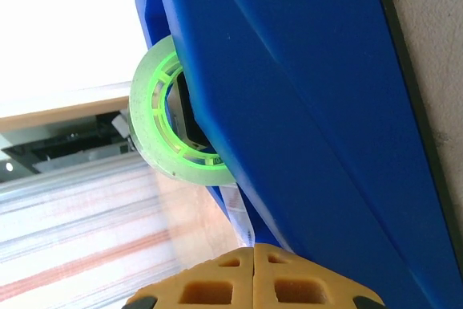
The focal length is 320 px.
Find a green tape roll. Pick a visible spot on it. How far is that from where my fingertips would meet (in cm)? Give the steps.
Where the fingertips would meet: at (256, 259), depth ≈ 9.4 cm
Green tape roll: at (159, 145), depth ≈ 8.4 cm
Ahead = object depth − fingertip depth = 8.4 − 9.4 = -1.0 cm
Right of the fingertips ≈ -2.6 cm
Down from the fingertips ≈ -3.4 cm
Straight-line distance = √(ahead² + right² + down²) = √((-1.0)² + (-2.6)² + (-3.4)²) = 4.4 cm
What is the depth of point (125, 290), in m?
0.84
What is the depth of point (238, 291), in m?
0.07
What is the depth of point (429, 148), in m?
0.10
